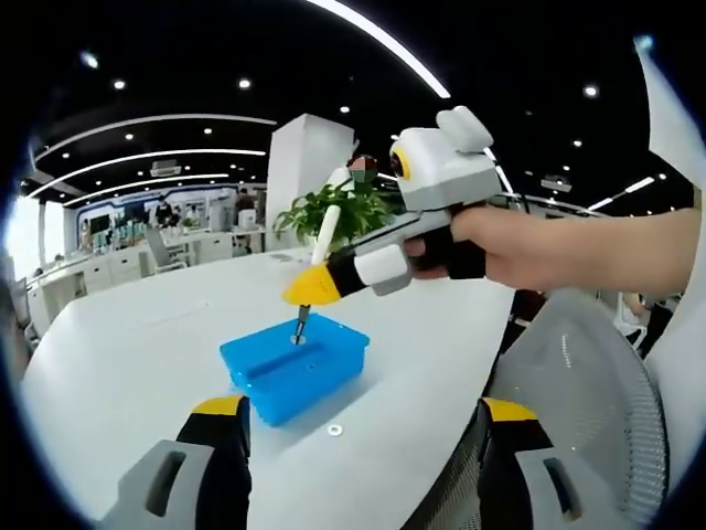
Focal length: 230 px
[INFO] depth at the spot at pixel column 348, row 279: 6.2 inches
[INFO] distant one of the spot at pixel column 445, row 345, the spot at pixel column 195, row 214: The spot at pixel column 195, row 214
[INFO] the spot at pixel column 195, row 214 to the spot at pixel column 445, row 345 straight line: 213.7 inches
[INFO] the spot at pixel column 194, row 241 depth estimate: 78.8 inches
